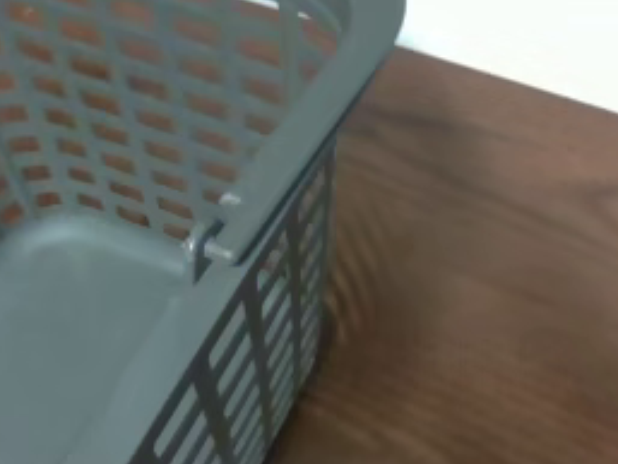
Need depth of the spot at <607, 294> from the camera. approx. 53.2 cm
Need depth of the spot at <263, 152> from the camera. approx. 25.4 cm
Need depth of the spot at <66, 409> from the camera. approx. 48.7 cm
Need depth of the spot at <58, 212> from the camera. approx. 55.9 cm
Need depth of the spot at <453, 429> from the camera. approx. 48.1 cm
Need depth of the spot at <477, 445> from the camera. approx. 47.2 cm
